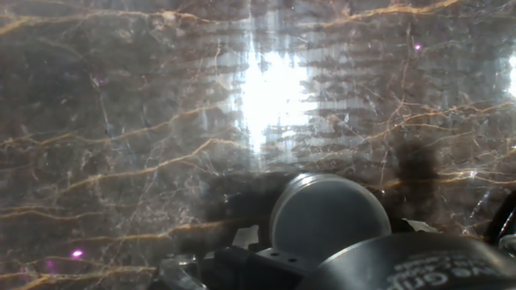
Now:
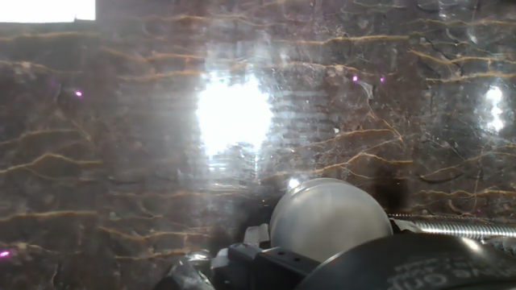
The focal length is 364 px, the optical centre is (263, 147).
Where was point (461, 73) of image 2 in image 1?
out of view
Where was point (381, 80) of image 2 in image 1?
out of view
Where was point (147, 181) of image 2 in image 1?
[351, 168]
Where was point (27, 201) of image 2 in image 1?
[190, 208]
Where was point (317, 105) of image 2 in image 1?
out of view
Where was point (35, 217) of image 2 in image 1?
[202, 229]
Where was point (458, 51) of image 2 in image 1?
out of view
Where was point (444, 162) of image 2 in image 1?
out of view
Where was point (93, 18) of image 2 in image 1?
out of view
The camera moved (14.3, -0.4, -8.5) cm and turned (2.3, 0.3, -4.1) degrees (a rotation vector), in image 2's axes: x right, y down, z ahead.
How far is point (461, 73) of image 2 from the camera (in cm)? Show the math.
Same point in image 1: out of view, so can't triangulate
Depth by eye ≈ 31.3 cm
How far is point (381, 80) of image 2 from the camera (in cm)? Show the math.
Same point in image 1: out of view, so can't triangulate
Depth by eye ≈ 30.9 cm
